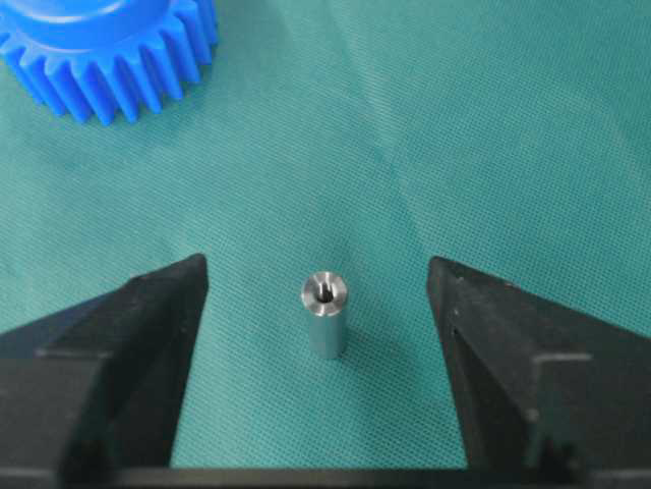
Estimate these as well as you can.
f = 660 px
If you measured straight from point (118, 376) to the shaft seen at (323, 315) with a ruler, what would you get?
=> About 3 in apart.
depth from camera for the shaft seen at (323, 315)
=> 7 in, roughly.
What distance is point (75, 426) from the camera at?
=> I'd say 3 in.
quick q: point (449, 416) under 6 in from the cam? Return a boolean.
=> false
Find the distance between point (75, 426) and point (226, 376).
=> roughly 5 in
